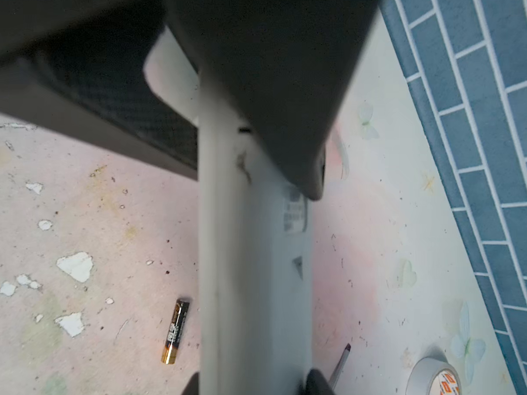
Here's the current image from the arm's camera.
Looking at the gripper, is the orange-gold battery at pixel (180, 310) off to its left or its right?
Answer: left
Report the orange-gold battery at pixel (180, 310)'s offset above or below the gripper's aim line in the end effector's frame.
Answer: down 2.9 inches
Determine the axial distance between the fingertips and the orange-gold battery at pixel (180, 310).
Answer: 4.4 inches
